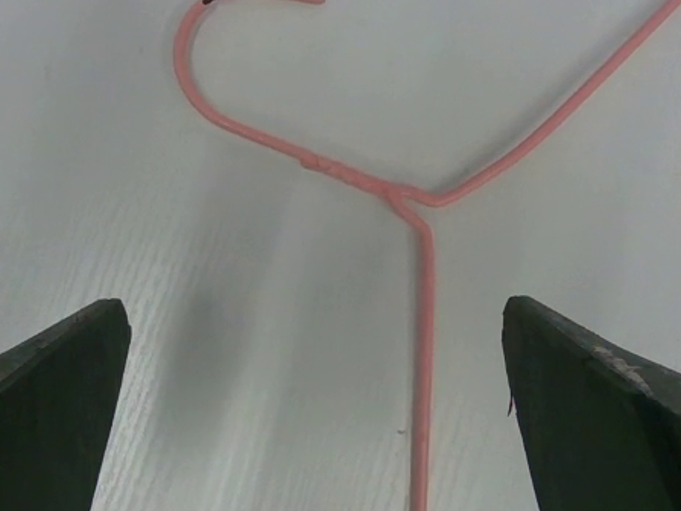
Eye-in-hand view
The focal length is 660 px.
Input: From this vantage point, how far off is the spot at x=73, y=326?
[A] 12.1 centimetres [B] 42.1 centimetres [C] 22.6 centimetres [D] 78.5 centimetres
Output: A
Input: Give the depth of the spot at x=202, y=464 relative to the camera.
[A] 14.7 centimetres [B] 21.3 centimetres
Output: B
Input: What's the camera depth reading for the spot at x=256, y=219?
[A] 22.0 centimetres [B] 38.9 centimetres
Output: A
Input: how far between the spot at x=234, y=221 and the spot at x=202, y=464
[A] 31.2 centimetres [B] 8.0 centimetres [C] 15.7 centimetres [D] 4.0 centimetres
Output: B
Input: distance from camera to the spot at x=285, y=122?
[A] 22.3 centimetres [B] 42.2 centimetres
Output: A
